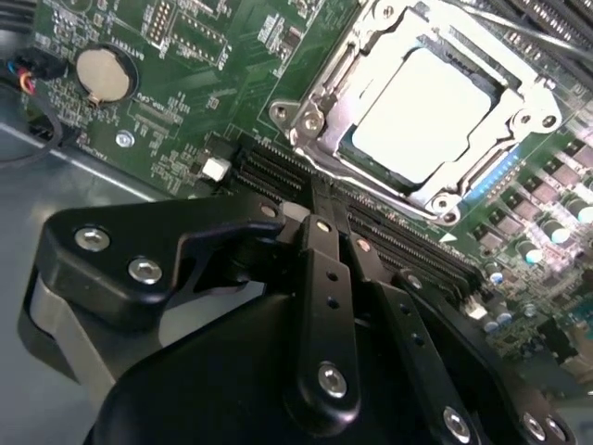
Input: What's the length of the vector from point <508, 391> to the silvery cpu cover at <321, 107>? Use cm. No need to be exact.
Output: 11cm.
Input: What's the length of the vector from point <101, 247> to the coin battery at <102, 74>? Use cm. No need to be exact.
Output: 10cm.
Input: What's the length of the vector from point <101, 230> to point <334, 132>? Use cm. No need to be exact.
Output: 10cm.
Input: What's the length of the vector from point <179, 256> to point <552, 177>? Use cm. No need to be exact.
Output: 16cm.
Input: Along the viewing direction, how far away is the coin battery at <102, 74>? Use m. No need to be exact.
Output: 0.14m.
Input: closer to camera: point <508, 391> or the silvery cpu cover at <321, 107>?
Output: Point <508, 391>.
